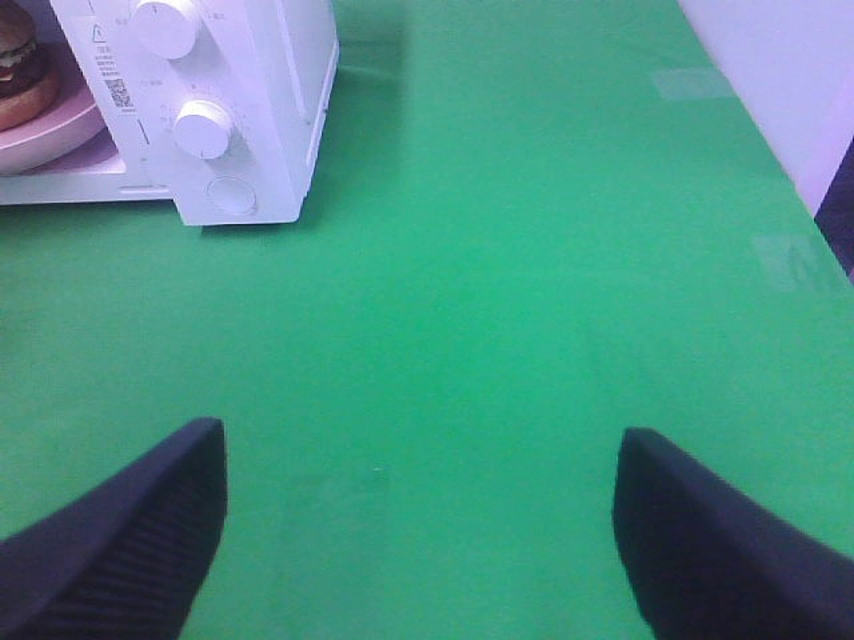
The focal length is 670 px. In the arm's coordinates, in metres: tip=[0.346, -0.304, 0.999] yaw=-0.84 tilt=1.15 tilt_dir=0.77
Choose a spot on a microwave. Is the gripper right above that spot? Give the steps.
Microwave: pixel (275, 94)
Going straight down, the gripper lands: below the picture
Error right in the picture ≈ -0.106 m
Error up in the picture ≈ 0.355 m
Picture right, in the arm's axes = (cos(yaw), sin(yaw)) = (cos(-0.84), sin(-0.84)) = (0.667, -0.745)
Picture up, in the arm's axes = (-sin(yaw), cos(yaw)) = (0.745, 0.667)
Move = error right · picture right + error up · picture up = -0.106 · (0.667, -0.745) + 0.355 · (0.745, 0.667) = (0.194, 0.316) m
Target = tip + move = (0.346, -0.304) + (0.194, 0.316) = (0.540, 0.012) m
Distance to move = √(0.194² + 0.316²) = 0.371 m
Lined up (within 0.02 m)? 0.371 ≥ 0.02, so no
